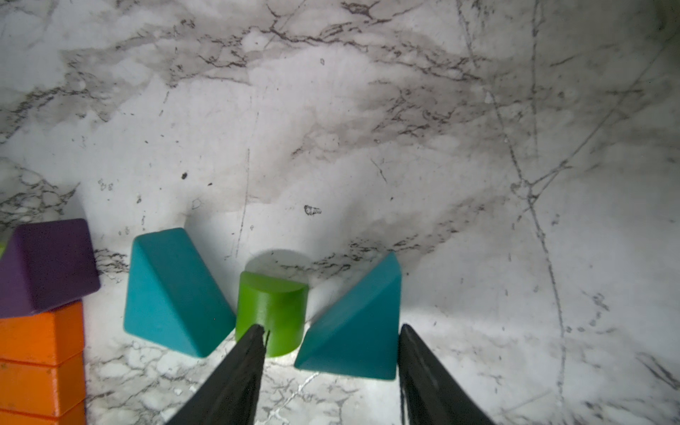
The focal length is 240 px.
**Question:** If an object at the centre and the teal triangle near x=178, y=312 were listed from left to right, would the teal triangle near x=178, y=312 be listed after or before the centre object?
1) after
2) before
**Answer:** 2

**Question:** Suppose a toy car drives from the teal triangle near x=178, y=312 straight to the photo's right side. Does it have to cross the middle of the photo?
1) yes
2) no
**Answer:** 1

